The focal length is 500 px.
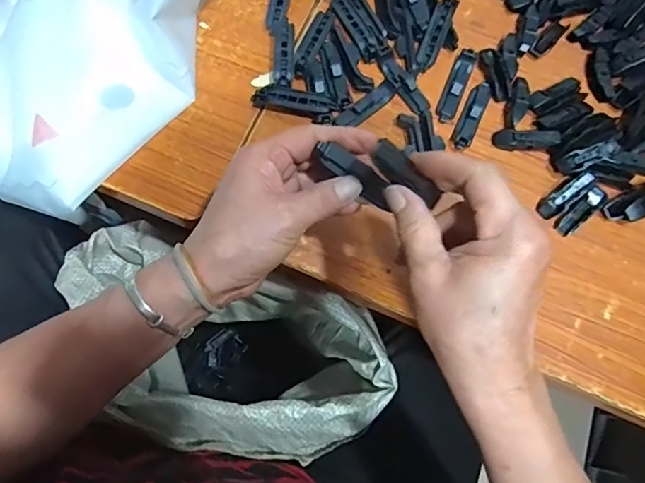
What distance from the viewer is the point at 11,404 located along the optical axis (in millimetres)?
282

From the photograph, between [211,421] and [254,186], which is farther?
[211,421]

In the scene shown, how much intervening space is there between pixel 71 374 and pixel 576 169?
1.391 feet

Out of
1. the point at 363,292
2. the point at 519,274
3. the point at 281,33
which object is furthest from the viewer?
the point at 281,33

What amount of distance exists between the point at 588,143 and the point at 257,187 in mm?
308

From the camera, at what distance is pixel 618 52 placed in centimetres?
48.5

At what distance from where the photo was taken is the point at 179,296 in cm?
29.1

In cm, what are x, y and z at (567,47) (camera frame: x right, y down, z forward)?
(23.6, -18.9, 50.0)

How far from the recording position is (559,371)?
0.42 m

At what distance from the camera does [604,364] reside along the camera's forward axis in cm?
41.8

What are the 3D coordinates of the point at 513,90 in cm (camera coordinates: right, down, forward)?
(17.3, -13.9, 46.9)

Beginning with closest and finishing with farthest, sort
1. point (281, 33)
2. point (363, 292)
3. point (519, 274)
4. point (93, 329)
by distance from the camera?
point (519, 274)
point (93, 329)
point (363, 292)
point (281, 33)

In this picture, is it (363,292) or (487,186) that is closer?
(487,186)

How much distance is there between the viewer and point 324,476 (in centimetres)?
46.7

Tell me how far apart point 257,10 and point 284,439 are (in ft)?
1.34

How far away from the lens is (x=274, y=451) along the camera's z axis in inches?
18.47

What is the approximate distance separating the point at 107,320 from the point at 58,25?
29.1 cm

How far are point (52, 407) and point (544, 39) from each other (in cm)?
51.7

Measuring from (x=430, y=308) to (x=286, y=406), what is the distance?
23.5 cm

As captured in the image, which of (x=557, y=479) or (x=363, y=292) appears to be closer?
(x=557, y=479)

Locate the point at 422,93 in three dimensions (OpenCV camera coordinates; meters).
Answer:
(0.092, -0.139, 0.474)

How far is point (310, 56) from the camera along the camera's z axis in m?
0.46

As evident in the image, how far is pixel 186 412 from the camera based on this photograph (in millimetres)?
452
